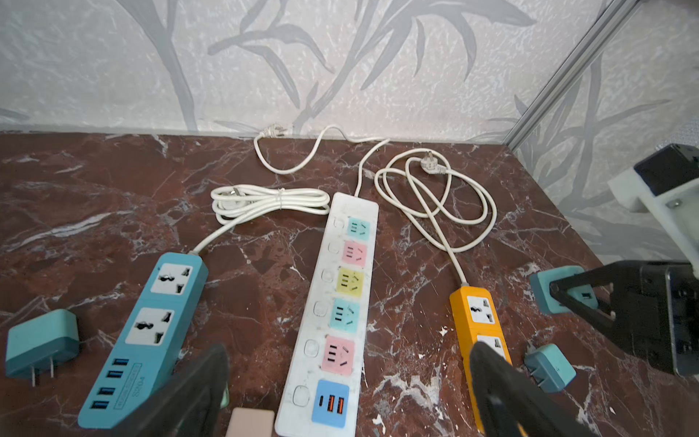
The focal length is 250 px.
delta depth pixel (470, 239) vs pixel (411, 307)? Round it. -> 4 inches
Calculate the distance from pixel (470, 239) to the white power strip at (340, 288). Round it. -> 11 inches
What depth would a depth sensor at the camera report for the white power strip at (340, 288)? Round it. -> 13 inches
